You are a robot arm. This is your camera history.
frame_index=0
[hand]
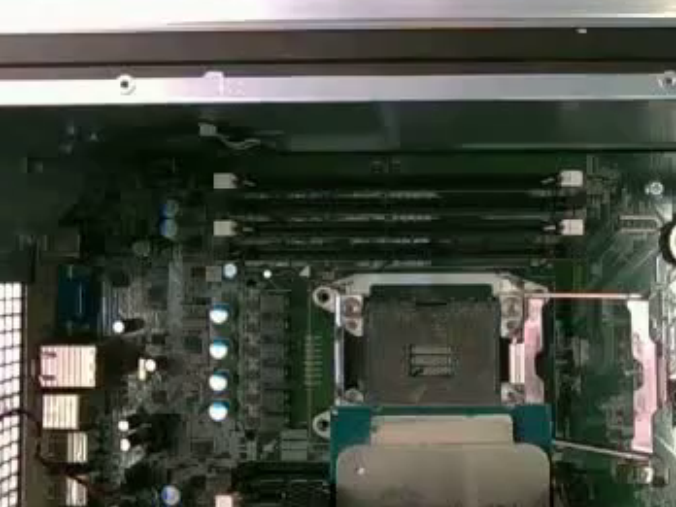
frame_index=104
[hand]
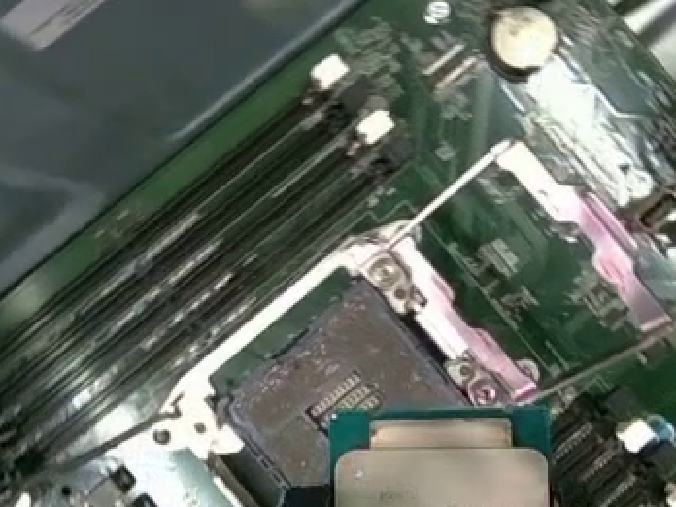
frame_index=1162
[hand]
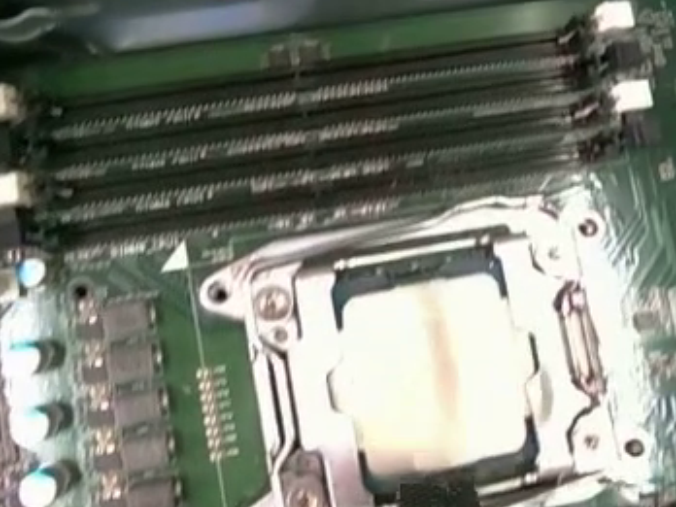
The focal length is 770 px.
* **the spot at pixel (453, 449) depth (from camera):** 181 millimeters.
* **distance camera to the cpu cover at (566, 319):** 187 millimeters.
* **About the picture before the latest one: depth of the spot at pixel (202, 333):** 235 millimeters.
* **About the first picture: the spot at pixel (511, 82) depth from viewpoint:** 189 millimeters.
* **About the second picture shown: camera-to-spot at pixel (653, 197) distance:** 231 millimeters.
